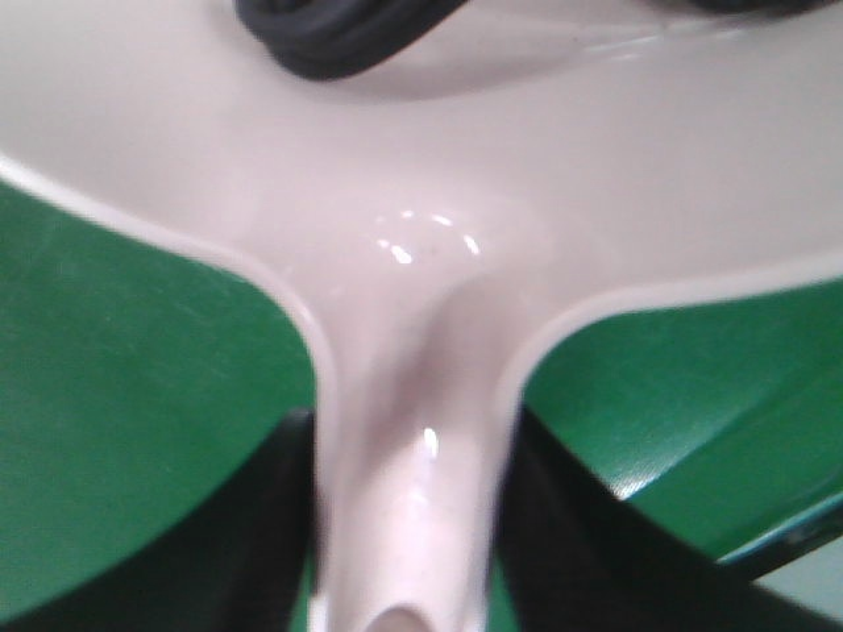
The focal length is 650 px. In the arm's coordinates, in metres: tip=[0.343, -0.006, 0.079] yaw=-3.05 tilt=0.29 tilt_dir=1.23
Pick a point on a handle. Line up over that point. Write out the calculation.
Handle: pixel (408, 487)
Where the gripper would land: (403, 448)
Gap right in the picture ≈ 0.003 m
Gap up in the picture ≈ 0.007 m (measured parallel to the ground, though from here the point appears below the landing spot)
Picture right, in the arm's axes = (cos(yaw), sin(yaw)) = (cos(-3.05), sin(-3.05)) = (-0.996, -0.091)
Picture up, in the arm's axes = (-sin(yaw), cos(yaw)) = (0.091, -0.996)
Move = gap right × picture right + gap up × picture up = 0.003 × (-0.996, -0.091) + 0.007 × (0.091, -0.996) = (-0.002, -0.007) m
New position = tip + move = (0.343, -0.006) + (-0.002, -0.007) = (0.341, -0.013) m
Distance to move = √((-0.002)² + (-0.007)²) = 0.007 m
Already lined up (within 0.02 m)? 0.007 < 0.02, so yes
